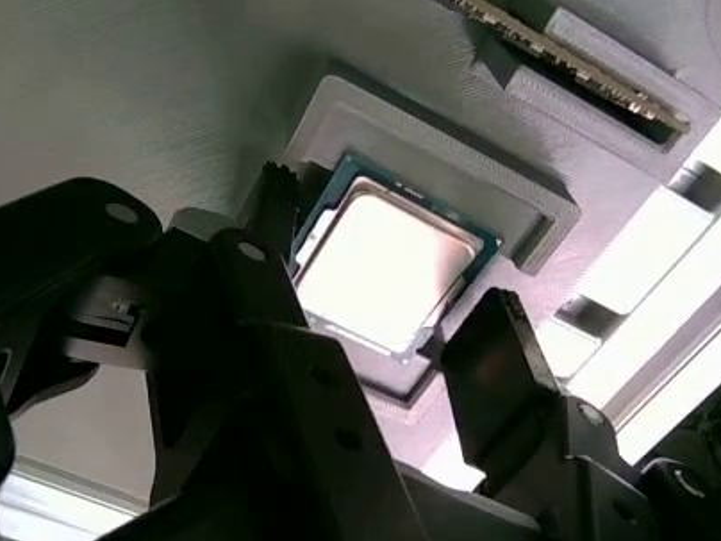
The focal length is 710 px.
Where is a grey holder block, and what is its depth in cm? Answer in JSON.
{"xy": [363, 116], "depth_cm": 13.1}
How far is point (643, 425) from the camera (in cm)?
19.5
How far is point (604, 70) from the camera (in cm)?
11.3
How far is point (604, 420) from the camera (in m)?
0.122
